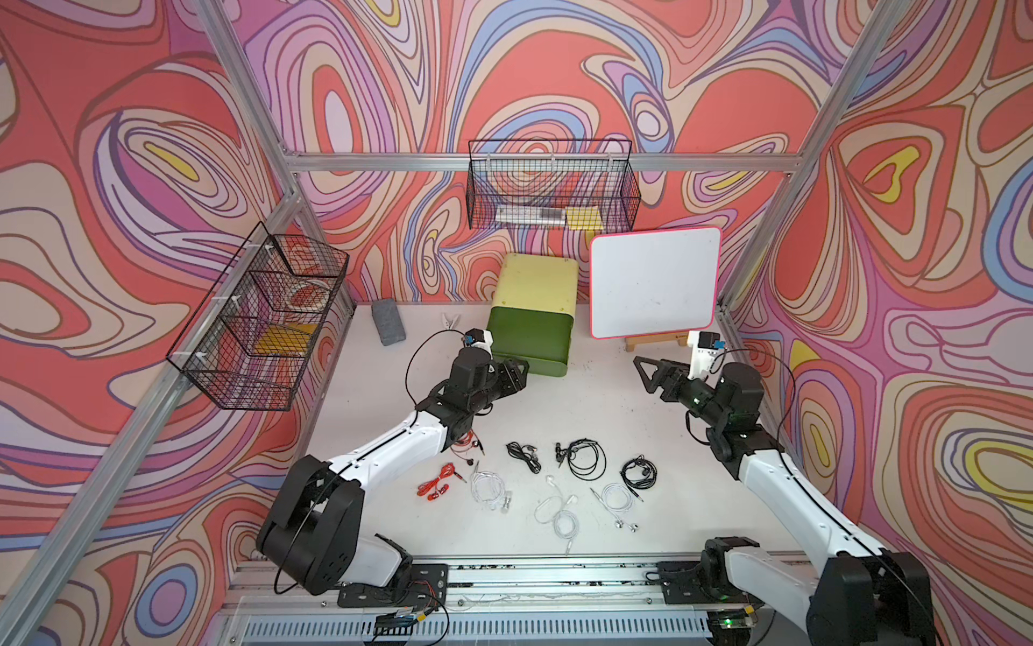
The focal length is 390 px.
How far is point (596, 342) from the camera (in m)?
1.085
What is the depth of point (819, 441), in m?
0.884
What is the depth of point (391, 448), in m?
0.522
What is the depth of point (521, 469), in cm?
89.7
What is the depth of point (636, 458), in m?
0.889
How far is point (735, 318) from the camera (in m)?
1.226
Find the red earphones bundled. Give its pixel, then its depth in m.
(448, 469), 0.884 m
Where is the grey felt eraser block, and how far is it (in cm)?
(386, 313), 116.6 cm
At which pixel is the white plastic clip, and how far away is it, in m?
(448, 325), 1.144 m
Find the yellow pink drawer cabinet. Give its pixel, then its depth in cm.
(529, 281), 97.3 cm
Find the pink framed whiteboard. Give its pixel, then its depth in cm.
(650, 282), 102.7 cm
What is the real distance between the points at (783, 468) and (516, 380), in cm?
44.5
